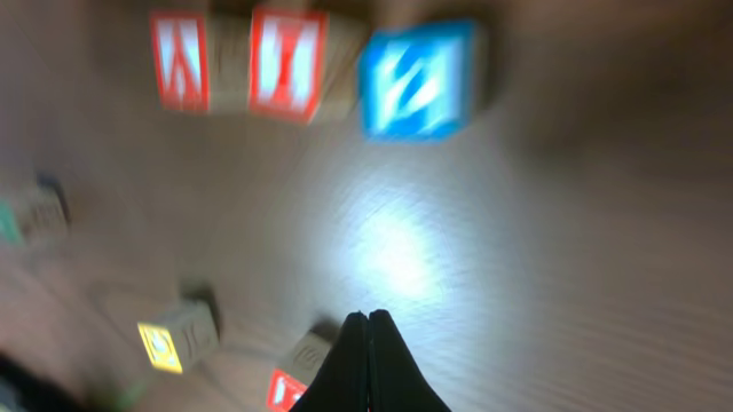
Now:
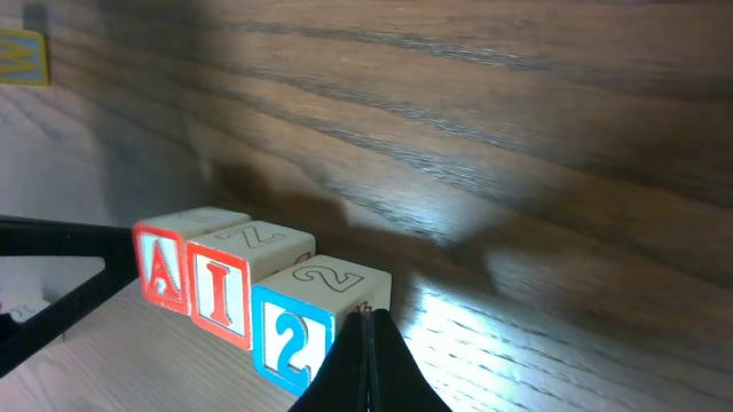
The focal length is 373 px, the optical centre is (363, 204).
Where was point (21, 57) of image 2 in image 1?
out of view
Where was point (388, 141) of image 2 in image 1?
out of view
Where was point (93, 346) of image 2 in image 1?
[101, 220]
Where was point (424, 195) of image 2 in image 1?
out of view
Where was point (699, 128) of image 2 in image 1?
out of view
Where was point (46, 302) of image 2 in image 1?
[41, 191]
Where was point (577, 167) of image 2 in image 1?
out of view
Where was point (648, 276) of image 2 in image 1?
out of view
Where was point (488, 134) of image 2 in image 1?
out of view
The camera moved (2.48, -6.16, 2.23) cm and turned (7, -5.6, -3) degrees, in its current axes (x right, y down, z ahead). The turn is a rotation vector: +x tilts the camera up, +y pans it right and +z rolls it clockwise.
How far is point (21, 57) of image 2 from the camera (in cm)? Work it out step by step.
In image 1: out of view, so can't triangulate
Depth by eye ~ 20.2 cm
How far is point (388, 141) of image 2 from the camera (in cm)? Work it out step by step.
In image 1: out of view, so can't triangulate
Depth by eye ~ 10.7 cm
